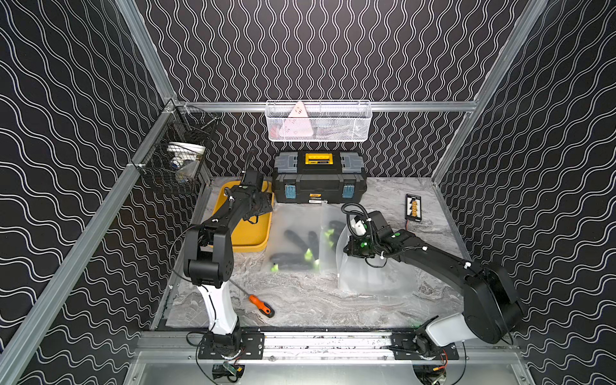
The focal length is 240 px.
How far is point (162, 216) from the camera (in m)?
0.897
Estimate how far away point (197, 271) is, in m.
0.522
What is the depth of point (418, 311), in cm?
82.9
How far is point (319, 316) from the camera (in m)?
0.822
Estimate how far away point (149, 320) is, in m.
0.830
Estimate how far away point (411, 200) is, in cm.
111.9
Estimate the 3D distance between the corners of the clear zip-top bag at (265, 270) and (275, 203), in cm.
31.9
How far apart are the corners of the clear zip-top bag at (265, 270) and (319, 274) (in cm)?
20.3
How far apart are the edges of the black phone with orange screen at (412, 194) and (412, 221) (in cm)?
13.8
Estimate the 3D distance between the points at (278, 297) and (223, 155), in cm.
72.2
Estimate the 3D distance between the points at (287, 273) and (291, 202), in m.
0.333
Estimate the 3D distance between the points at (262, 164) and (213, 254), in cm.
76.1
